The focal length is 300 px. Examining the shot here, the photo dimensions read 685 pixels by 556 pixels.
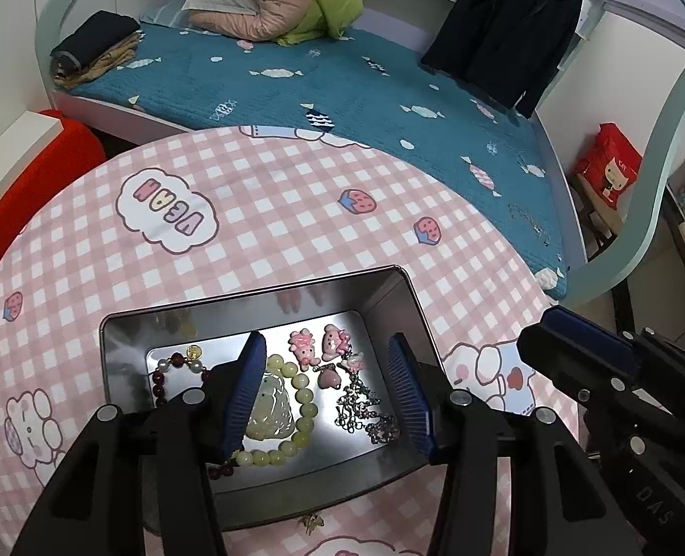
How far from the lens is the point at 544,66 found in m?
0.816

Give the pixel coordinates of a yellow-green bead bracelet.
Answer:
[302,396]

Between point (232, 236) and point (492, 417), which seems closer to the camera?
point (492, 417)

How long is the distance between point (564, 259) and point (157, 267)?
1.003m

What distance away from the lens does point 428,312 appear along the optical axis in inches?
8.63

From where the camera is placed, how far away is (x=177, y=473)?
4.7 centimetres

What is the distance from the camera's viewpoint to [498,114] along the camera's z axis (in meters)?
1.102

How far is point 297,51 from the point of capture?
883 millimetres

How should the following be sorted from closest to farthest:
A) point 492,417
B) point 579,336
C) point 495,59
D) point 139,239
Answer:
1. point 492,417
2. point 579,336
3. point 139,239
4. point 495,59

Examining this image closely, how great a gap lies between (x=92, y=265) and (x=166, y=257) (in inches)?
2.37

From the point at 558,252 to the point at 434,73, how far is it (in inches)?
38.28

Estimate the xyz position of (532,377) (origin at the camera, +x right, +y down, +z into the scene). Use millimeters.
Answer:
(170, 91, 221)

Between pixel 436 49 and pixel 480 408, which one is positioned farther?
pixel 436 49

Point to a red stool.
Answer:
(30,192)

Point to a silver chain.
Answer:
(365,414)

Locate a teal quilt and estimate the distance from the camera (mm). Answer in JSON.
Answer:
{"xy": [375, 93], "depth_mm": 859}

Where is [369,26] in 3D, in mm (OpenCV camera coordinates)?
(164, -1296, 1162)

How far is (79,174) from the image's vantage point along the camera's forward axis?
0.676 m

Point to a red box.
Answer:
[609,168]

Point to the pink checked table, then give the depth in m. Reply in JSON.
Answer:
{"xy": [277, 222], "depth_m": 0.216}

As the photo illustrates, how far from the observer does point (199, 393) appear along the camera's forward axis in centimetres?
7.5

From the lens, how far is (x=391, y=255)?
9.14 inches

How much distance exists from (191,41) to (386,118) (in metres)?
0.813
